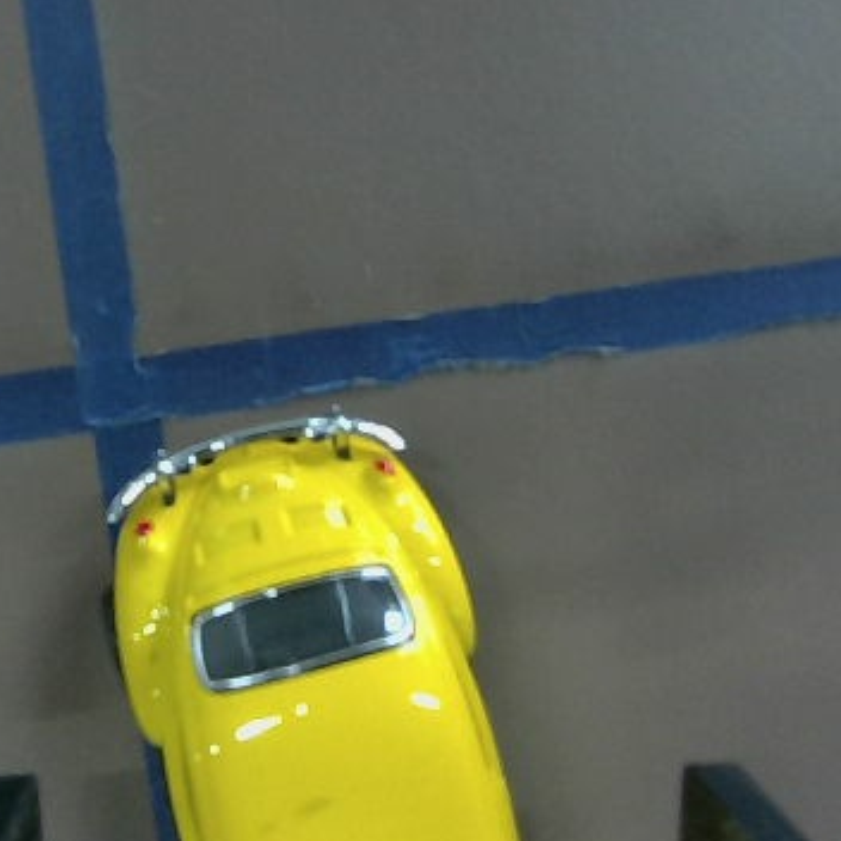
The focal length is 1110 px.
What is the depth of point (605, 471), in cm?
16.6
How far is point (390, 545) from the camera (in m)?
0.141
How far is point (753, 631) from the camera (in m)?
0.168
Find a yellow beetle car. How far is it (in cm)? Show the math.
Pixel: (292, 596)
Endpoints: (164, 756), (473, 684)
Span in the image = sqrt((473 - 164)^2 + (756 - 684)^2) = 317 px
Physical span: about 4.0 cm
Depth = focal length * physical span / span in the image = 1110 * 4.0 / 317 = 14.0 cm
